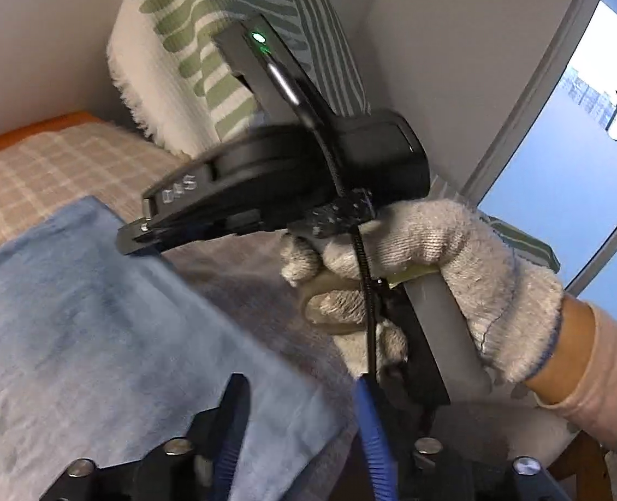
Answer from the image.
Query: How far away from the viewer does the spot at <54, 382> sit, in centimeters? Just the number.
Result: 12.7
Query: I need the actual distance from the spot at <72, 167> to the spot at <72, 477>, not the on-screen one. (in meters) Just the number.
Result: 0.359
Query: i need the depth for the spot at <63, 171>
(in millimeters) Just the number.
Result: 293
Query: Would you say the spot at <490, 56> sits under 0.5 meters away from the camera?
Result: no
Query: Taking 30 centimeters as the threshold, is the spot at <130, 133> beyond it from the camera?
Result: yes
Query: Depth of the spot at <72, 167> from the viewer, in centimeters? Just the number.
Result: 30.3
